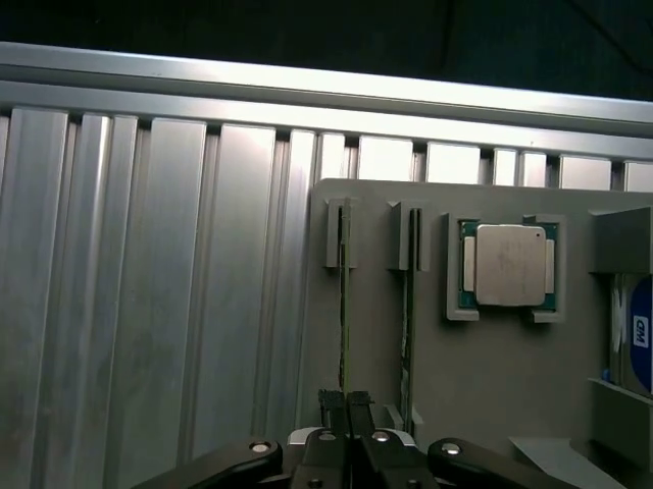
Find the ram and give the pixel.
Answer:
[344, 307]

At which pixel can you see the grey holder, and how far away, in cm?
(490, 387), 21.7 cm

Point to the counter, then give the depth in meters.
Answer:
(153, 307), 0.224 meters

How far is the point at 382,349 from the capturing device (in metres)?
0.22

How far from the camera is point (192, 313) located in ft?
0.73

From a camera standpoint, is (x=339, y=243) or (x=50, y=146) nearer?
(x=339, y=243)

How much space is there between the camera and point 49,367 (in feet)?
0.72

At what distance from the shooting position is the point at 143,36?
3.465 feet

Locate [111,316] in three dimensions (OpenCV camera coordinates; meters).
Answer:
(-0.119, 0.037, 0.223)

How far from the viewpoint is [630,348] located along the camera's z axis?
0.20m

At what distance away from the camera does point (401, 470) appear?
0.273ft

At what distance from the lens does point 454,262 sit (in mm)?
211

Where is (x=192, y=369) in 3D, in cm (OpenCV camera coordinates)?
(-7.4, 6.7, 22.2)

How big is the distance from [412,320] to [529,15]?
4.223 feet

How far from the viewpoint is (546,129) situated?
0.24 meters

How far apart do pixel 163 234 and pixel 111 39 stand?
1.10m

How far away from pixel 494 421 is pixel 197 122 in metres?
0.23

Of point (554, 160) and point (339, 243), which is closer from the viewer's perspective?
point (339, 243)

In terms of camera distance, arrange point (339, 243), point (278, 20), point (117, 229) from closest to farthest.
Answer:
point (339, 243)
point (117, 229)
point (278, 20)

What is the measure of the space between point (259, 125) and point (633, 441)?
0.828 ft
